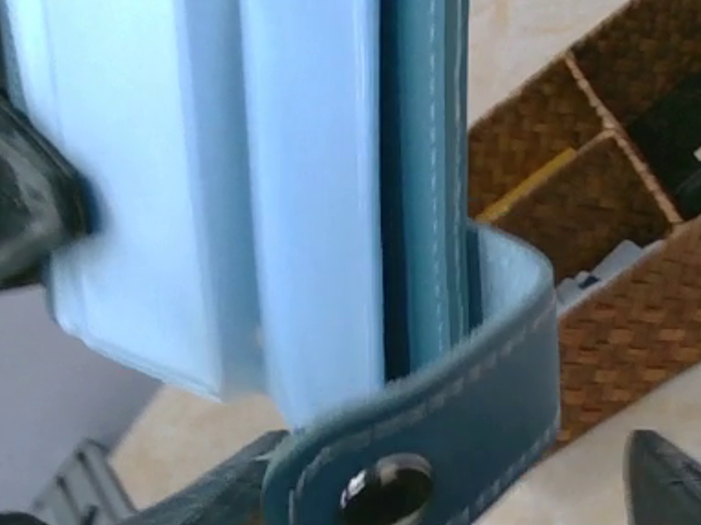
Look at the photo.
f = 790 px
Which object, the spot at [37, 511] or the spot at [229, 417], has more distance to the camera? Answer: As for the spot at [37, 511] and the spot at [229, 417], the farther away is the spot at [37, 511].
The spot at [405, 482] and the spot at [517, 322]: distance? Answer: The direct distance between the spot at [405, 482] and the spot at [517, 322] works out to 3 cm.
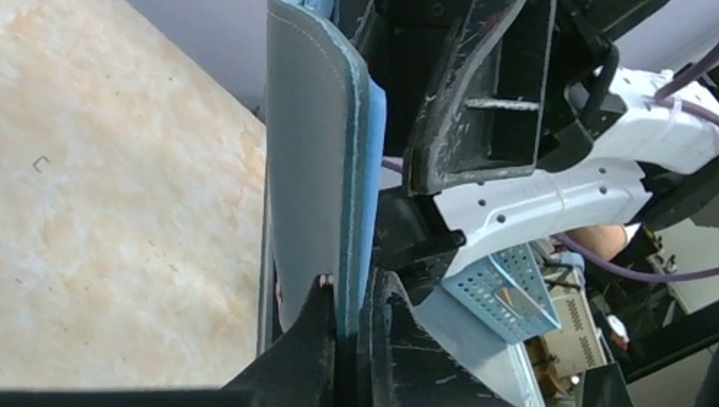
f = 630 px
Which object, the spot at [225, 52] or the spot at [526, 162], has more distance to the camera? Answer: As for the spot at [225, 52] and the spot at [526, 162], the farther away is the spot at [225, 52].
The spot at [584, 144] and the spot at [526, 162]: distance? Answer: The direct distance between the spot at [584, 144] and the spot at [526, 162] works out to 14 cm.
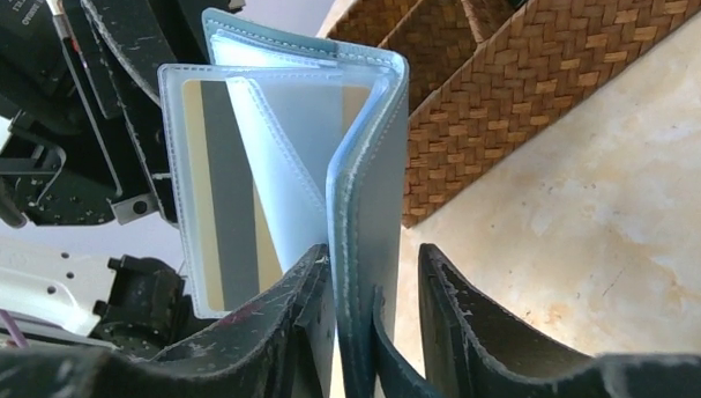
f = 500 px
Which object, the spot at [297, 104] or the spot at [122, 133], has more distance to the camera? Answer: As for the spot at [297, 104] and the spot at [122, 133], the farther away is the spot at [122, 133].
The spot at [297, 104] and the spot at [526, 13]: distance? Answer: The direct distance between the spot at [297, 104] and the spot at [526, 13] works out to 16 cm.
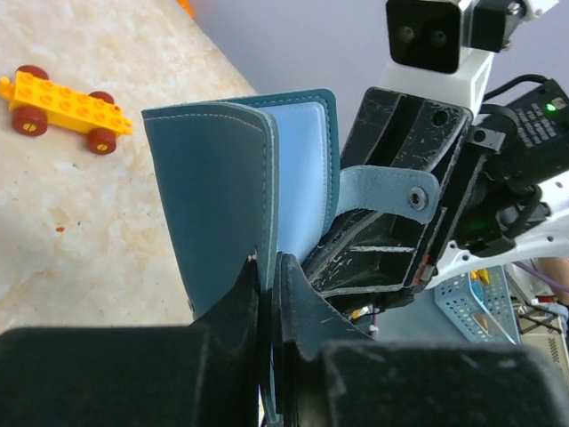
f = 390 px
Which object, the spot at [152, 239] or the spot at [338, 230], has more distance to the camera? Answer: As for the spot at [152, 239] and the spot at [338, 230], the farther away is the spot at [152, 239].
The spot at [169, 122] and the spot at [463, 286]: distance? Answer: The direct distance between the spot at [169, 122] and the spot at [463, 286] works out to 79 cm.
